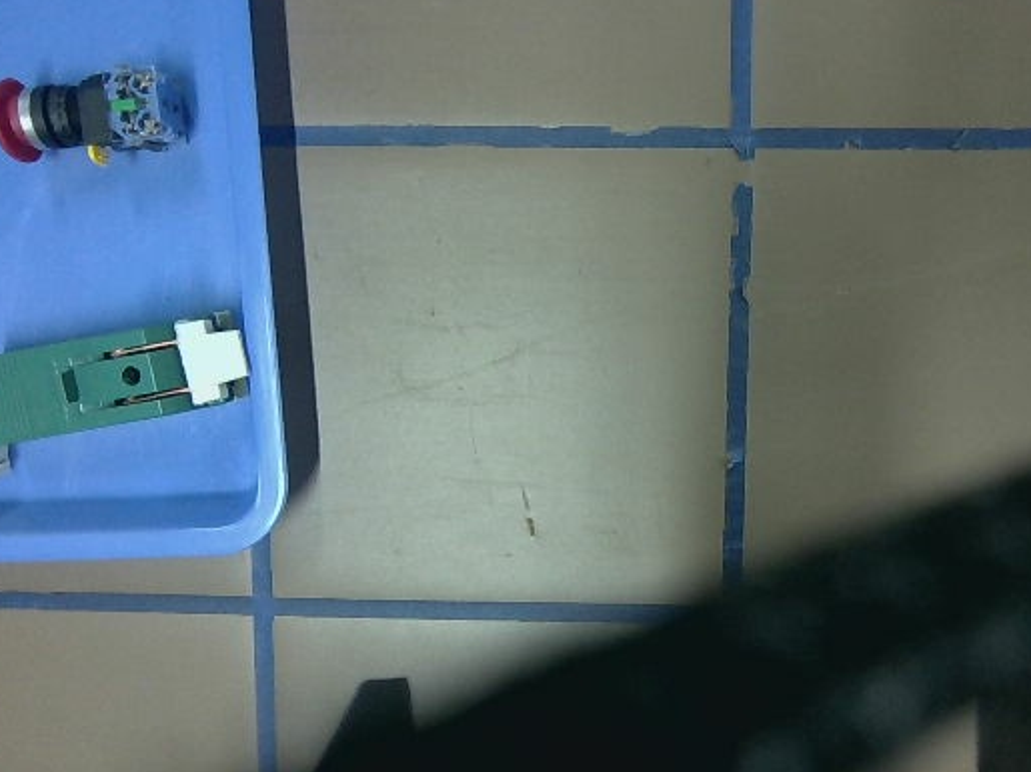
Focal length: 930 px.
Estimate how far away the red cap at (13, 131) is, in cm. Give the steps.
Actual span ≈ 3.7 cm
Edges: (0, 80), (21, 161)
Span in pixels = √((21 − 0)² + (161 − 80)²) = 84 px
Depth = focal length × actual span ÷ span in pixels = 930 × 3.7 ÷ 84 = 41.0 cm
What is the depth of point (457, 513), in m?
0.47
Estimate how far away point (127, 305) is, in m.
0.46
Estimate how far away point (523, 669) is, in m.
0.48
